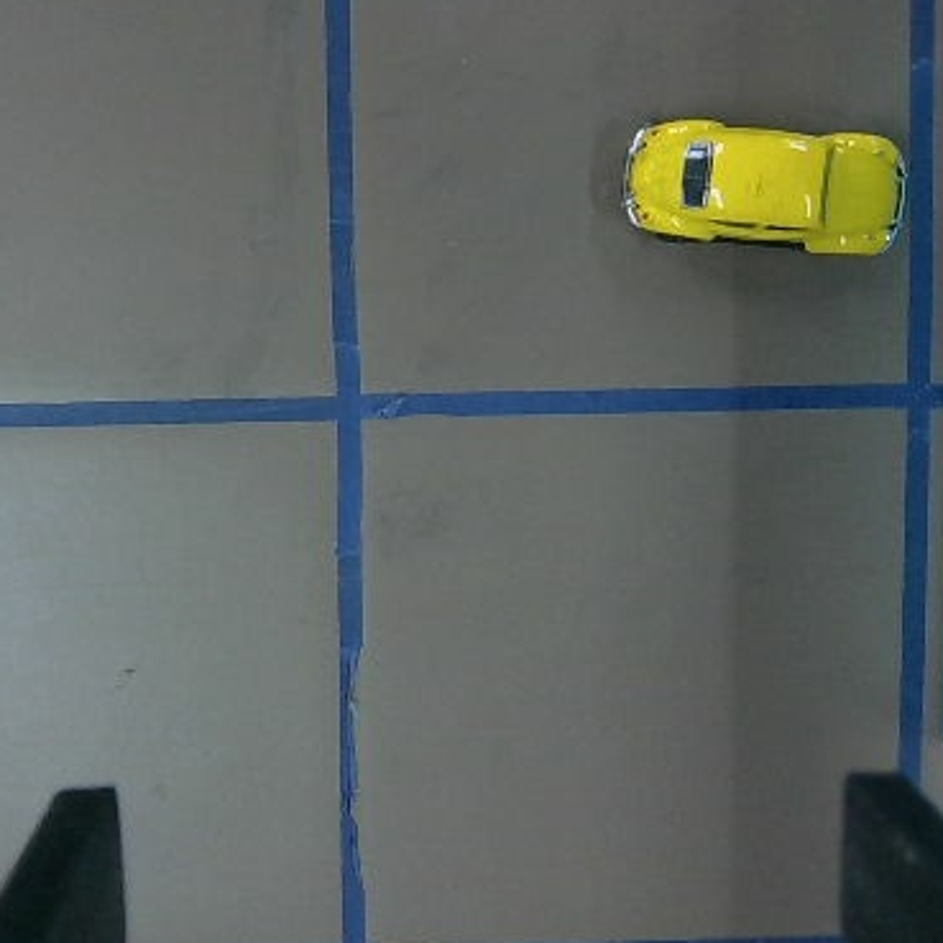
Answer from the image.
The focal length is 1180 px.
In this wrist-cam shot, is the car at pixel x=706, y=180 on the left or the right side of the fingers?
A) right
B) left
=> A
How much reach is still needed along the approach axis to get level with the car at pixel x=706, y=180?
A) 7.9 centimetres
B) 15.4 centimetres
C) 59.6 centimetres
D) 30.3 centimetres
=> D
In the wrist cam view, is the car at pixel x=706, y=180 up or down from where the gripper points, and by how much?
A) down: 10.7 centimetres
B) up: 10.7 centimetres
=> B
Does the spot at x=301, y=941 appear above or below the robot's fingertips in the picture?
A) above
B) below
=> B
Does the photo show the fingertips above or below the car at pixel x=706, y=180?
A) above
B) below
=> B
